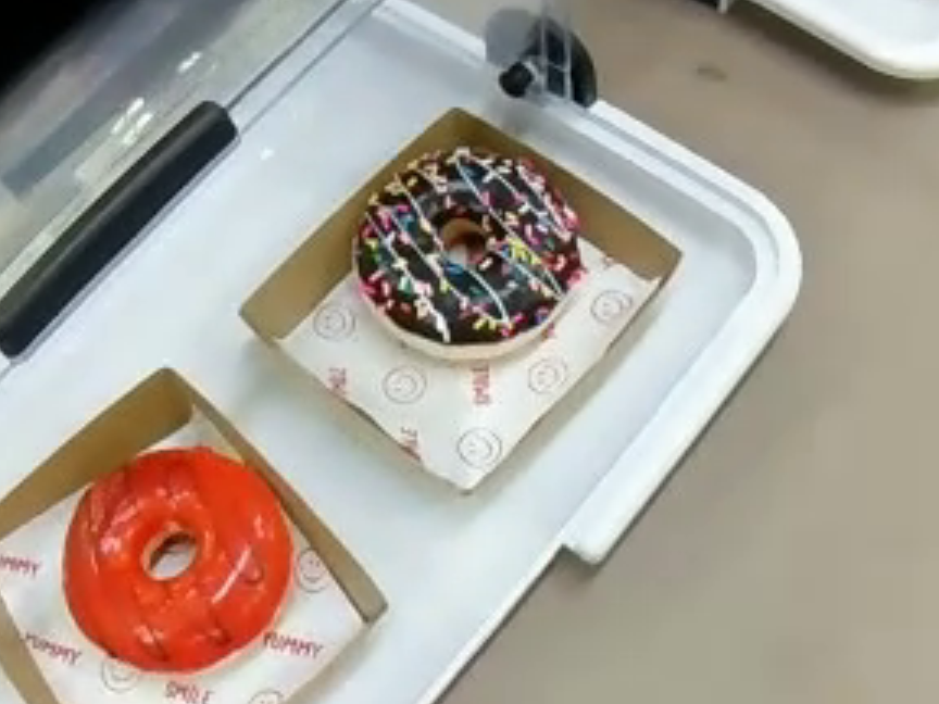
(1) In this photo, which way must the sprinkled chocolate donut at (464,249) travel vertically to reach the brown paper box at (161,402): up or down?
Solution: down
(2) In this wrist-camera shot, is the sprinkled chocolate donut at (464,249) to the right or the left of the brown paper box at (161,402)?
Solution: right
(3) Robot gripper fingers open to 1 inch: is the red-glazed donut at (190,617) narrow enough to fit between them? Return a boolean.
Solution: false
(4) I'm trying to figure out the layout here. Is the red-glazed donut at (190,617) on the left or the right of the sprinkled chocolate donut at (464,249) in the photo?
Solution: left
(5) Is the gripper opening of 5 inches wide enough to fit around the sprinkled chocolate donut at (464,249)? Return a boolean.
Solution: true
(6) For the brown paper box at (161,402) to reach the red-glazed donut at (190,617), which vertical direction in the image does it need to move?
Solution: down
